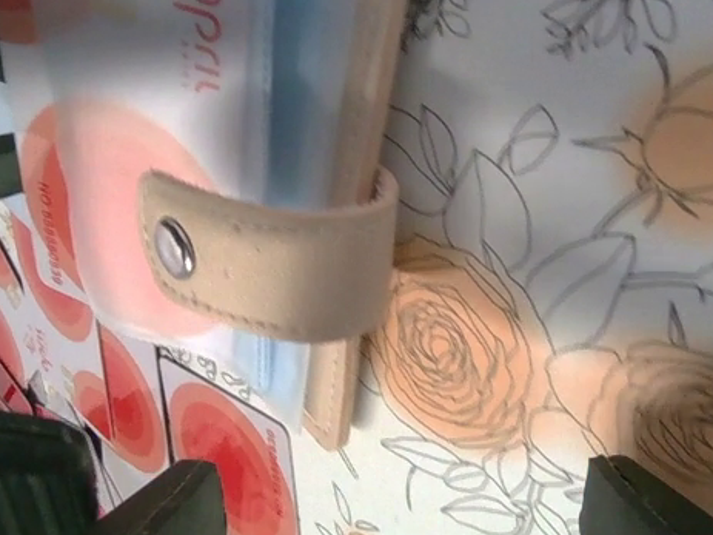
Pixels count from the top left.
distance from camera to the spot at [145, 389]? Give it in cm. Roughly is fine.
20 centimeters
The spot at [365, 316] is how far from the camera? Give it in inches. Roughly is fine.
4 inches
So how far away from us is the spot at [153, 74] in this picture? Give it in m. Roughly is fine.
0.11 meters
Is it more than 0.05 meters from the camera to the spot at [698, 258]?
Yes
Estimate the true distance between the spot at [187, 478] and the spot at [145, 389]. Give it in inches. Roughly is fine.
5 inches
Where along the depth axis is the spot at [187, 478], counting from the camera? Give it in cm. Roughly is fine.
9 centimeters
